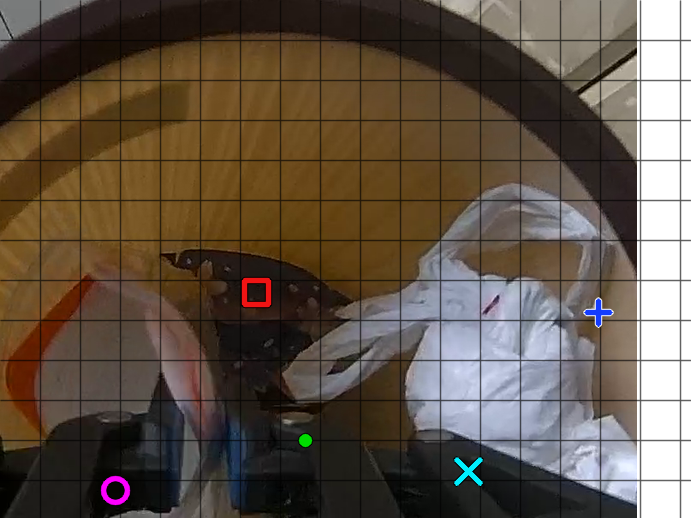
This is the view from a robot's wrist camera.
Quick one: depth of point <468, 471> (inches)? 3.5
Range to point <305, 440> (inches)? 4.0
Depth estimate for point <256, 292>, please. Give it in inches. 12.8
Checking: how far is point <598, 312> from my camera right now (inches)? 7.7
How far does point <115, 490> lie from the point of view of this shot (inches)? 3.7
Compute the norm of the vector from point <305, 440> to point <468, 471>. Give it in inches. 1.1
